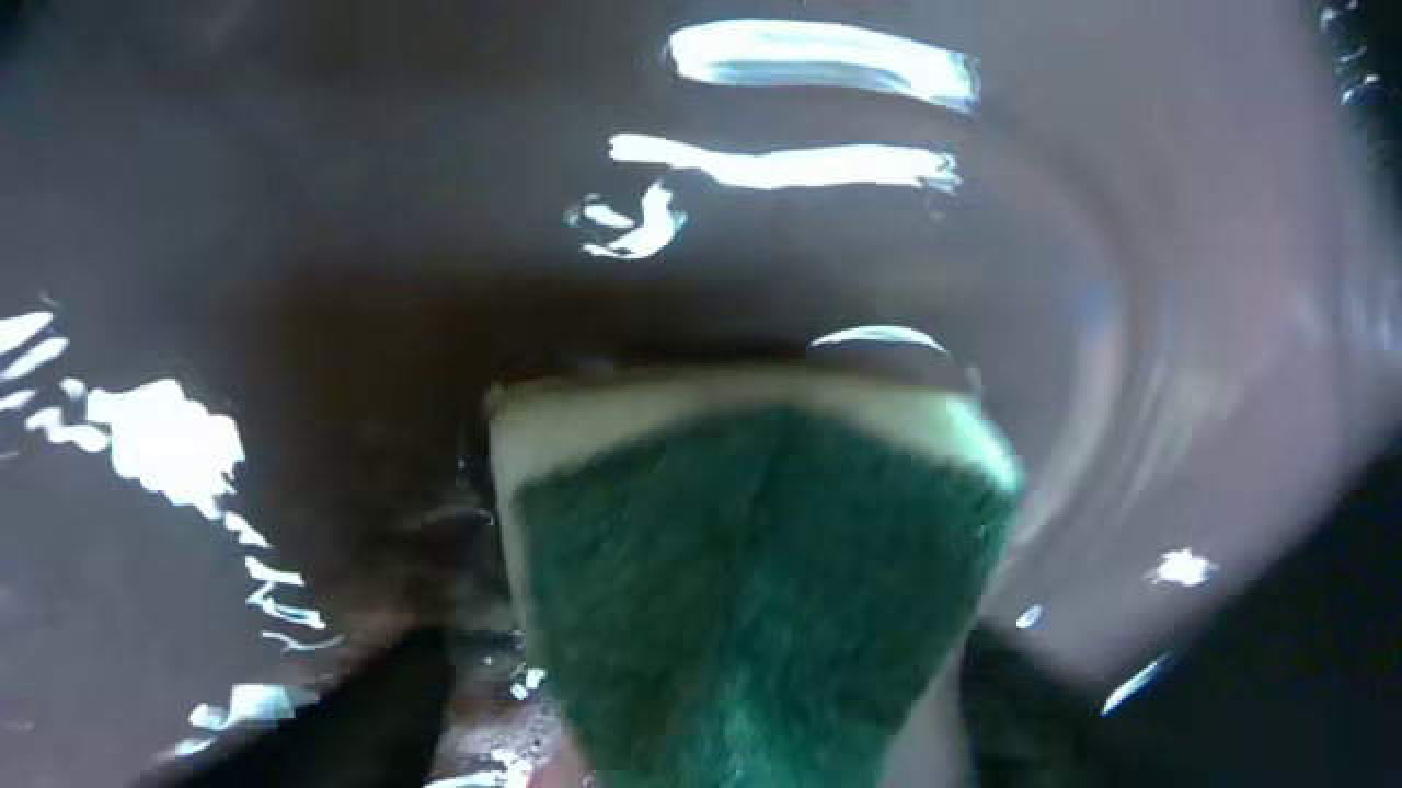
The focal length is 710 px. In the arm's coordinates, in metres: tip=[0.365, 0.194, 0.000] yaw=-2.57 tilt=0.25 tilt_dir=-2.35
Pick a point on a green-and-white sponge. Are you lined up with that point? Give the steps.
Green-and-white sponge: at (756, 570)
Going straight down, the gripper lands at: (696, 647)
Error right in the image: about 0.007 m
Error up in the image: about 0.016 m
Image right, in the arm's axes = (cos(yaw), sin(yaw)) = (cos(-2.57), sin(-2.57)) = (-0.841, -0.541)
Image up, in the arm's axes = (-sin(yaw), cos(yaw)) = (0.541, -0.841)
Move = error right * image right + error up * image up = 0.007 * (-0.841, -0.541) + 0.016 * (0.541, -0.841) = (0.003, -0.017) m
Goal = tip + move = (0.365, 0.194) + (0.003, -0.017) = (0.368, 0.177) m
Distance to move = sqrt(0.003^2 + (-0.017)^2) = 0.017 m
Lined up (within 0.02 m)? 0.017 < 0.02, so yes
